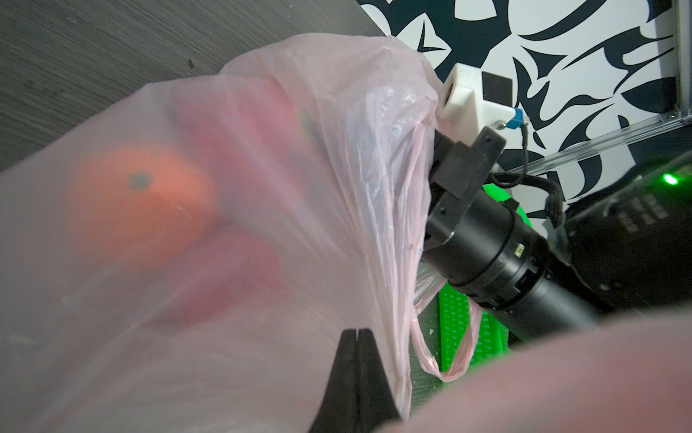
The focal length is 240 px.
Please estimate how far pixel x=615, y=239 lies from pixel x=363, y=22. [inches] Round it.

20 in.

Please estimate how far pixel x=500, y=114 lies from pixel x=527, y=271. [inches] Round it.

4 in.

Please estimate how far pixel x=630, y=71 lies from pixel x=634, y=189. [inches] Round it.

30 in.

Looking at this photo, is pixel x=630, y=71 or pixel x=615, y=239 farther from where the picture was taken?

Pixel x=630, y=71.

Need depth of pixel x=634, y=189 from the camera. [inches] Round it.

4 in.

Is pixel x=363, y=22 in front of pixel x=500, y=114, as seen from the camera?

No.

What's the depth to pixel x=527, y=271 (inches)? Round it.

5 in.

